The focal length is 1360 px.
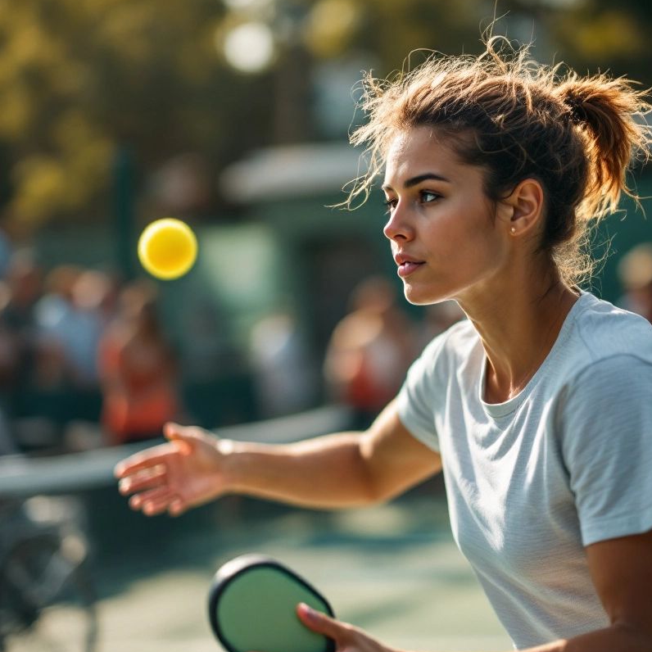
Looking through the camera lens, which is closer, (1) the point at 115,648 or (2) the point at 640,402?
(2) the point at 640,402

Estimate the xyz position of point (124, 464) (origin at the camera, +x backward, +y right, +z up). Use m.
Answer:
(-3.30, -0.49, -0.34)

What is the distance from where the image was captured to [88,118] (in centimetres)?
3241

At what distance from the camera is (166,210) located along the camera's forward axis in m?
33.4

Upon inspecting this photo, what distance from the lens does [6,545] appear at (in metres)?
7.18

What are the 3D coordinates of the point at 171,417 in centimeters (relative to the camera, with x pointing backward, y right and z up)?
(-1081, -123, -73)

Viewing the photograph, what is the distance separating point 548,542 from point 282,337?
41.6ft

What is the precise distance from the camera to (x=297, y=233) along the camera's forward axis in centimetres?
1950

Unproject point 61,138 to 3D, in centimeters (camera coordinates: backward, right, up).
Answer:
(-3222, -625, 443)

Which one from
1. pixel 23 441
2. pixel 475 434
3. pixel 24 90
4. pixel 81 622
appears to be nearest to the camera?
pixel 475 434

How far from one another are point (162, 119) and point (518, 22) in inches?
438

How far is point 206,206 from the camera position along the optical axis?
35.3 m

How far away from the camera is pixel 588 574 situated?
2461mm

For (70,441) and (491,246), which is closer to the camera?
(491,246)

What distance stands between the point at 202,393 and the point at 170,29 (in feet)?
69.8

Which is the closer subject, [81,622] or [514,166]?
[514,166]

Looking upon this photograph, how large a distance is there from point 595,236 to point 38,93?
96.9 ft

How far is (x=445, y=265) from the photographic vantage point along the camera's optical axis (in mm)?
2638

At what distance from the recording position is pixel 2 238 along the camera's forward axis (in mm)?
13388

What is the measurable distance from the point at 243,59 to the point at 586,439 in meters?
32.9

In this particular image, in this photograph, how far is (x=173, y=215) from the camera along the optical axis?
104 feet

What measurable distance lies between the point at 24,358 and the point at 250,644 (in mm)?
10072

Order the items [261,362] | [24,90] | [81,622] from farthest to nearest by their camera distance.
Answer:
[24,90]
[261,362]
[81,622]
